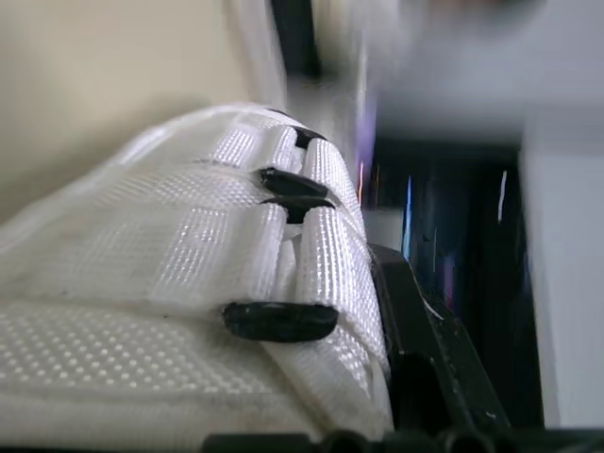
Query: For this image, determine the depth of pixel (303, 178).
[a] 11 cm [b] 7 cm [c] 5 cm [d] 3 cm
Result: b
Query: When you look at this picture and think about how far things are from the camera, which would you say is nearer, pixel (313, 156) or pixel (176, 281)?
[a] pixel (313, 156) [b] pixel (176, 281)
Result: b
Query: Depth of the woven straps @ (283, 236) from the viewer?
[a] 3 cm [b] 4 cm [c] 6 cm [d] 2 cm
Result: c
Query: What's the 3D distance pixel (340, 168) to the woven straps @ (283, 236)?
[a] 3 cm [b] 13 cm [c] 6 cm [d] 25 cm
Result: a
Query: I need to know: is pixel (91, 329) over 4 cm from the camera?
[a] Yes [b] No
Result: a
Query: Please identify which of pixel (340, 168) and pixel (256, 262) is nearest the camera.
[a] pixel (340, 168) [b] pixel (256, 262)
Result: b
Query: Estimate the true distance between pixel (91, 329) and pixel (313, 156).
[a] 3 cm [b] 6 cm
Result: b
